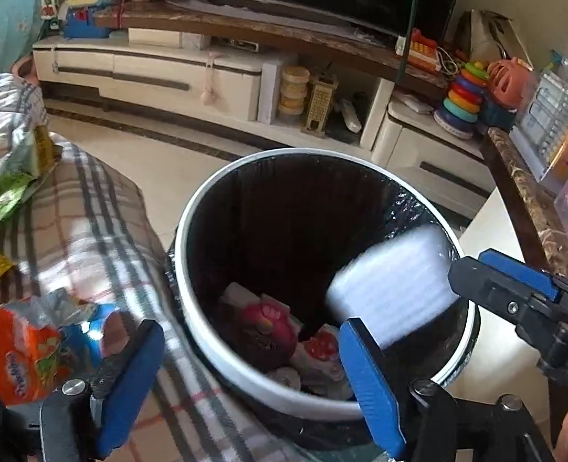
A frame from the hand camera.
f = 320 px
Query: Give me the depth of the round bin at <197, 316>. Tell me briefly.
Result: Approximately 14.9 cm.
Query: How far is the low white TV stand at <170, 74> away from the plaid blanket at <117, 232>? Tell me briefly.
Result: My estimate is 98.4 cm.
Query: Is it the orange packet at <18, 358> or the plaid blanket at <117, 232> that's farther from the camera? Tell me briefly.
Result: the plaid blanket
Query: Can you tell how far the green wrapper at <7, 190> is from the camera? Tell me briefly.
Result: Its depth is about 17.8 cm.
Query: How far does the point at <202, 232> sit from the green wrapper at <7, 190>? Tell me briefly.
Result: I'd say 16.1 cm.
Query: Which one's nearer, the point at <202, 232> or the low white TV stand at <170, 74>? Tell me briefly.
Result: The point at <202, 232> is closest.
Query: camera distance: the point at <100, 63> less than the point at <358, 371>? Yes or no?
Result: No.
